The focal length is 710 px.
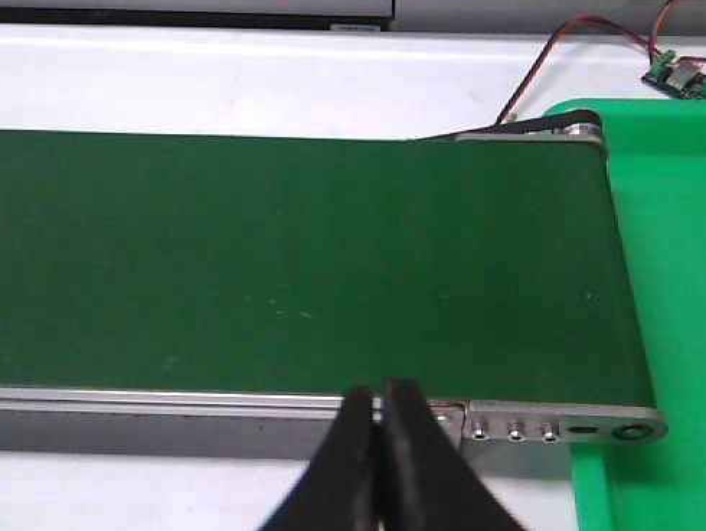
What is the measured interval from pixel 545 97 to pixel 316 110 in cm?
16.0

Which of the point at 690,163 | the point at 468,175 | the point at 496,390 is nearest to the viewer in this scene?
the point at 496,390

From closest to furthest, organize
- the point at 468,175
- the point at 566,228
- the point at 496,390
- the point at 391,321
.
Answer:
1. the point at 496,390
2. the point at 391,321
3. the point at 566,228
4. the point at 468,175

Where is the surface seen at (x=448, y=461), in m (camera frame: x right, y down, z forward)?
(0.012, 0.024, 0.087)

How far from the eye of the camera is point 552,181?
0.353 meters

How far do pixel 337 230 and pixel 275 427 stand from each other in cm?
9.5

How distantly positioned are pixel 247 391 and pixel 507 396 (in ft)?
0.347

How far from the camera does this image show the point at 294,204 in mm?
350

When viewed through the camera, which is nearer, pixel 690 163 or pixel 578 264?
pixel 578 264

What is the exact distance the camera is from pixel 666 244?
40.6cm

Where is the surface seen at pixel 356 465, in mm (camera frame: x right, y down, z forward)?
(0, 24, 86)

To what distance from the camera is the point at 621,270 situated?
0.321 metres

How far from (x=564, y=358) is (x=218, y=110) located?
0.988ft

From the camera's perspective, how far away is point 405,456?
0.289ft

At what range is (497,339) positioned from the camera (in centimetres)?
30.2

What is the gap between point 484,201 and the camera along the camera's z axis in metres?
0.347

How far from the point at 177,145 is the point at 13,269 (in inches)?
3.95

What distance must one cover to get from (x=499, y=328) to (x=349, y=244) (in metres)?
0.080

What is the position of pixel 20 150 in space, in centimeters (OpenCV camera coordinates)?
(-17.2, -6.0, 37.5)

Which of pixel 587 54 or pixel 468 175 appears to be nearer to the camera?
pixel 468 175

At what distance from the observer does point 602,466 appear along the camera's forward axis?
12.07 inches

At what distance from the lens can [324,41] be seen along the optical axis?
0.530m

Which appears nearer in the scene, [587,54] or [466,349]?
[466,349]
